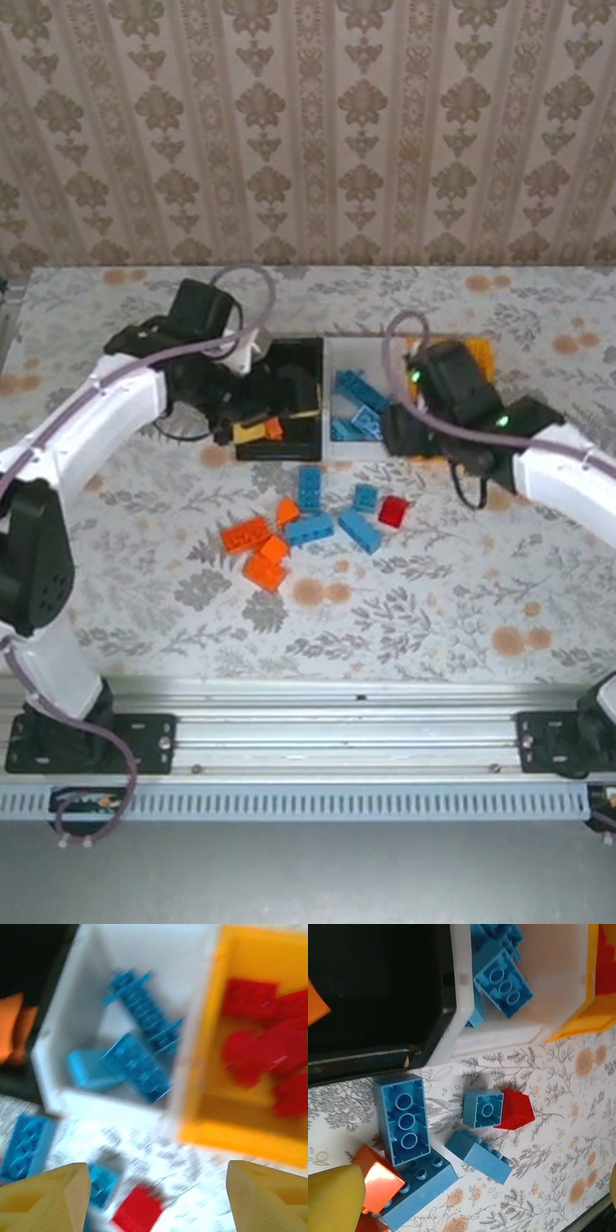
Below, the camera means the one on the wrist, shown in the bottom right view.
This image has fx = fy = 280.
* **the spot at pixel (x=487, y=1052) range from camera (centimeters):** 22.8
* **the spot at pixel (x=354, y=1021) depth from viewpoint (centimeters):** 19.6
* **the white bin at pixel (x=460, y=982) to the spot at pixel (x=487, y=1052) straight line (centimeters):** 8.7
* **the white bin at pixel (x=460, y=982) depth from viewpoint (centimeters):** 14.9
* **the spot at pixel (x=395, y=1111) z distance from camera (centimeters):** 21.2
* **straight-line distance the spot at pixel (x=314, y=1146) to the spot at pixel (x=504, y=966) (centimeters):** 19.3
